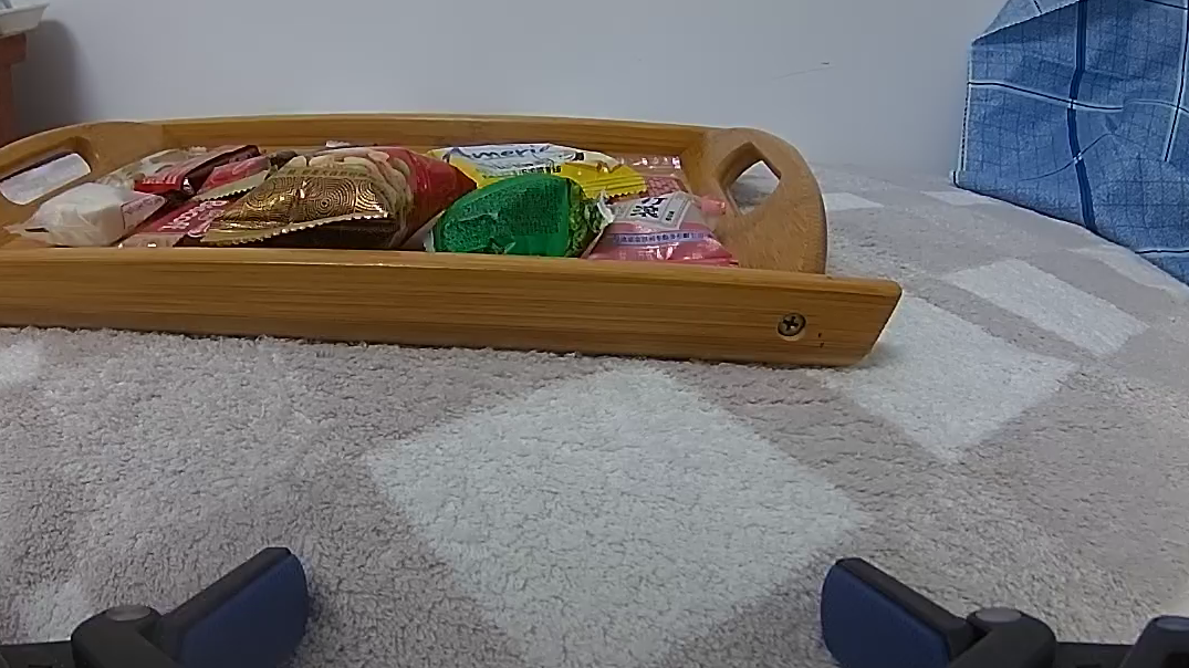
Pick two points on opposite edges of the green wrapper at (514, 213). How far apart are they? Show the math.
Actual size ≈ 5.0 cm
Opposite edges: (444, 210), (606, 218)
Size in pixels = √((606 - 444)² + (218 - 210)²) = 162 px
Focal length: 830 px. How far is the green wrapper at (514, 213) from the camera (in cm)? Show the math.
Distance from the camera = focal length · actual size / size in pixels = 830 · 5.0 / 162 = 25.6 cm
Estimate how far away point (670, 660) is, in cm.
14.1
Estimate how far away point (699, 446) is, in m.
0.20
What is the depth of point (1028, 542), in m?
0.17
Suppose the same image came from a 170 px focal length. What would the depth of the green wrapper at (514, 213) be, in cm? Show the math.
Distance from the camera = focal length · actual size / size in pixels = 170 · 5.0 / 162 = 5.2 cm
